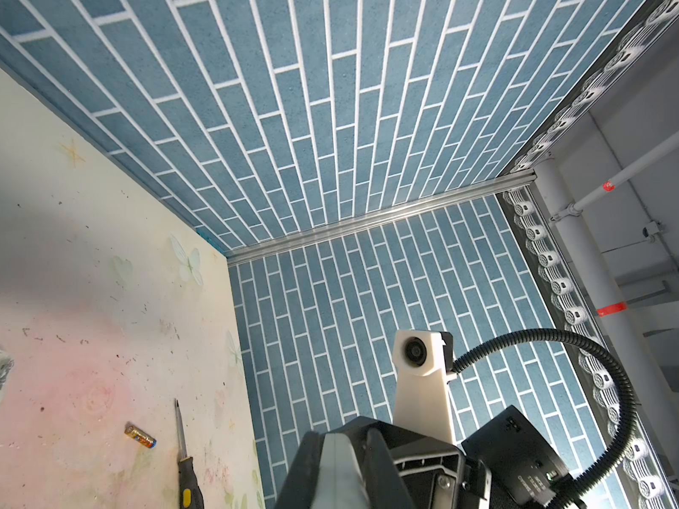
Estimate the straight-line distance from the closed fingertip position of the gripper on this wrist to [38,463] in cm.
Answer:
29.2

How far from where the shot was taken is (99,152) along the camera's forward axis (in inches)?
17.29

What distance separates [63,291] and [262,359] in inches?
21.56

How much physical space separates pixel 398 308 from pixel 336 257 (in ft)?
0.747

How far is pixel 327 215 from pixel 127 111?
1.602 feet

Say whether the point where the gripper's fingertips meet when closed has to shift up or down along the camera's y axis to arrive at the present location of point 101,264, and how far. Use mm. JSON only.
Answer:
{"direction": "up", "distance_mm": 46}

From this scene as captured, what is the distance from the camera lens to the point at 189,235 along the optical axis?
23.93 inches

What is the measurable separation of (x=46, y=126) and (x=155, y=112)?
121 millimetres

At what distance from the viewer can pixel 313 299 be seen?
821mm

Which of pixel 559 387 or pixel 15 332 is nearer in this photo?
pixel 15 332

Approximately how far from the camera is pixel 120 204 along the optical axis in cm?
41.6

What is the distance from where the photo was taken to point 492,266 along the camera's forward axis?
0.818 metres

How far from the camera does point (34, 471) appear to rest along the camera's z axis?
8.39 inches

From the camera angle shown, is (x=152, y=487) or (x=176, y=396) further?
(x=176, y=396)

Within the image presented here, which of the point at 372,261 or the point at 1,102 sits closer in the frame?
the point at 1,102

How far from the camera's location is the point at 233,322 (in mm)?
719

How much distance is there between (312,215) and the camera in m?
0.793

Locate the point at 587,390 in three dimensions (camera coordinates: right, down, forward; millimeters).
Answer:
(637, 325, 704)

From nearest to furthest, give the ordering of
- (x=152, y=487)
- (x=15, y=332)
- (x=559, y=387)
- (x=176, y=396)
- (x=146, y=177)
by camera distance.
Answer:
(x=15, y=332)
(x=152, y=487)
(x=176, y=396)
(x=146, y=177)
(x=559, y=387)

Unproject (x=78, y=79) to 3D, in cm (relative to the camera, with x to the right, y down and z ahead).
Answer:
(-31.0, -19.4, 35.7)

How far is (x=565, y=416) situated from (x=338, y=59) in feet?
2.944

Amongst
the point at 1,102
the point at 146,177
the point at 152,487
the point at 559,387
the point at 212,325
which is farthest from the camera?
the point at 559,387

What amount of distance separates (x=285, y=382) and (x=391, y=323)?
326 millimetres

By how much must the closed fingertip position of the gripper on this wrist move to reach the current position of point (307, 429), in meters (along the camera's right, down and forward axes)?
(-0.083, 0.368, 0.623)

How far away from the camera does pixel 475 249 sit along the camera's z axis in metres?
0.837

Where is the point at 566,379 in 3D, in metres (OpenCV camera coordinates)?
(0.590, 0.304, 0.716)

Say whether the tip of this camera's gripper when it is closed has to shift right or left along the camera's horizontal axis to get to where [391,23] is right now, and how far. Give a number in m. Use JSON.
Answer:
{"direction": "right", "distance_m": 0.069}
